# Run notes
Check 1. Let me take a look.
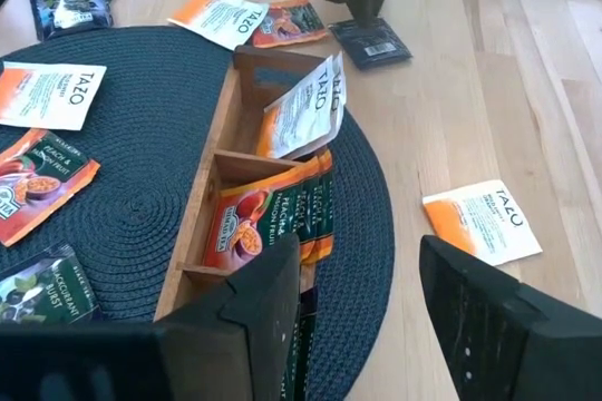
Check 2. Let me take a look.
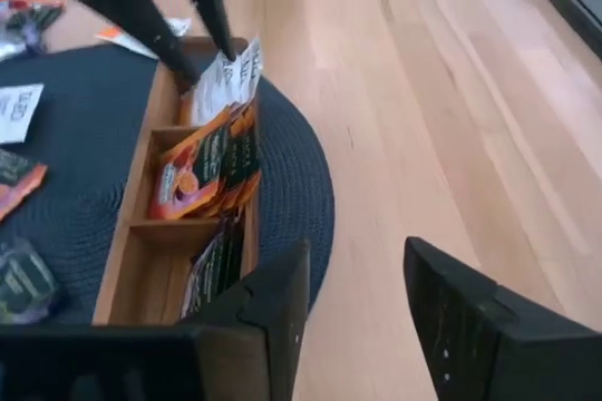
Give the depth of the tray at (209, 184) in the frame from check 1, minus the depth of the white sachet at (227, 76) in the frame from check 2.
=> -1.8 in
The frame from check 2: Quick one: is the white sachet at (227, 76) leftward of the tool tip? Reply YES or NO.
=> YES
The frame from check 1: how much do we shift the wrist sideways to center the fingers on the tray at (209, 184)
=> left by 3.3 in
